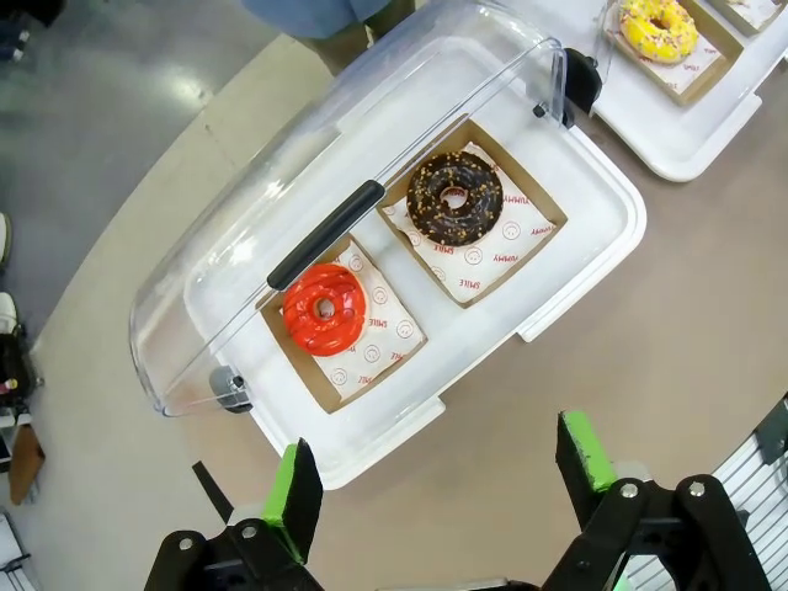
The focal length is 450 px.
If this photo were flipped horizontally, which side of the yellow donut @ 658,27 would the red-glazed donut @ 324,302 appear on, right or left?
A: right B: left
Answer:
A: right
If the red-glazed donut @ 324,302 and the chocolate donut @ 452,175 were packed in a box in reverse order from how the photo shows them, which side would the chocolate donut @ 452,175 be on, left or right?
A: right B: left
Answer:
B: left
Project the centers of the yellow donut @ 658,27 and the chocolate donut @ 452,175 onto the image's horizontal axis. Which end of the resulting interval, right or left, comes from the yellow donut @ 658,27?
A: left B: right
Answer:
B: right
